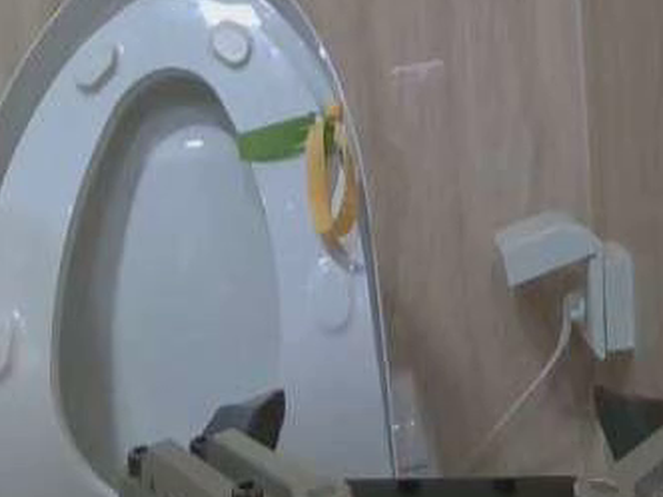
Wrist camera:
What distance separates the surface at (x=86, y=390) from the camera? About 0.640 m.
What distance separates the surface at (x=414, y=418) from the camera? About 0.745 m.
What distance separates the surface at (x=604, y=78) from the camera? About 0.793 m.
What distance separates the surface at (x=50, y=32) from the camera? About 0.655 m.
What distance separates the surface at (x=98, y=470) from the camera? About 0.644 m.
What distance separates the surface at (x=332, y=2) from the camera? About 0.900 m.
